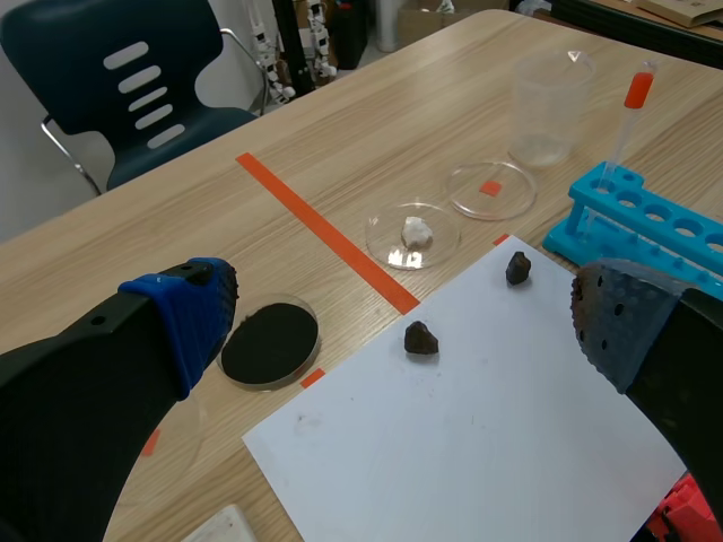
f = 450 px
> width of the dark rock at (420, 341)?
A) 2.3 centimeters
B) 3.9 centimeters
A
